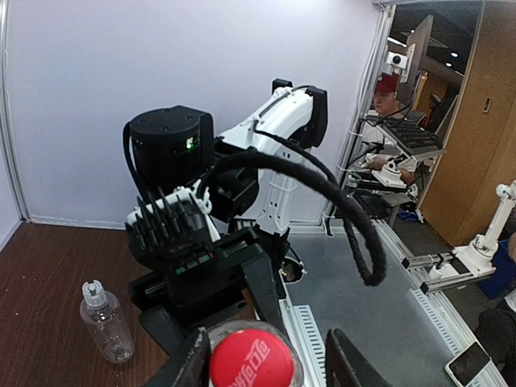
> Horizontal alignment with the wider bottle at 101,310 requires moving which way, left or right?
Left
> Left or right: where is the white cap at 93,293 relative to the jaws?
Left
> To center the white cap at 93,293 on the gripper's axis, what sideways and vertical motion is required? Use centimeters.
Left 24.4 centimeters and down 16.1 centimeters
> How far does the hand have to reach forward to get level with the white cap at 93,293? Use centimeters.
16.7 centimeters
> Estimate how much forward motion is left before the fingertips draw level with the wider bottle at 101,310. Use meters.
0.165 meters
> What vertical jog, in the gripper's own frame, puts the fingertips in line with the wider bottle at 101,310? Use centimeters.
Down 19.3 centimeters
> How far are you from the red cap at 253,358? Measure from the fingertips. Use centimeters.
1.8 centimeters
